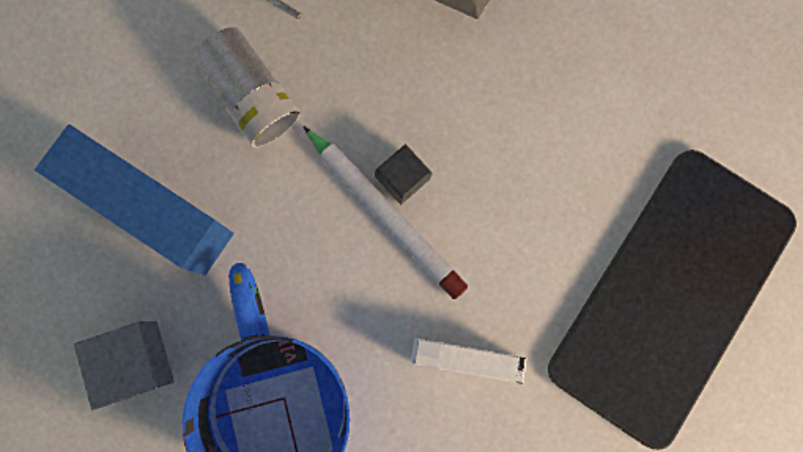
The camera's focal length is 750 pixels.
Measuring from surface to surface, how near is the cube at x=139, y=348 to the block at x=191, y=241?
3.5 cm
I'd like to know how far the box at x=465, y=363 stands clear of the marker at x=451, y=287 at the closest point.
2.4 cm
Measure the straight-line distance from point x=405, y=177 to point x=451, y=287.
6.6 cm
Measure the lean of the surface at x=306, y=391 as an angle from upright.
90 deg
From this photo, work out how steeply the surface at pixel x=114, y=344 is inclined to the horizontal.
0 deg
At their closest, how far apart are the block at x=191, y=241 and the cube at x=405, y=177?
8.7 cm
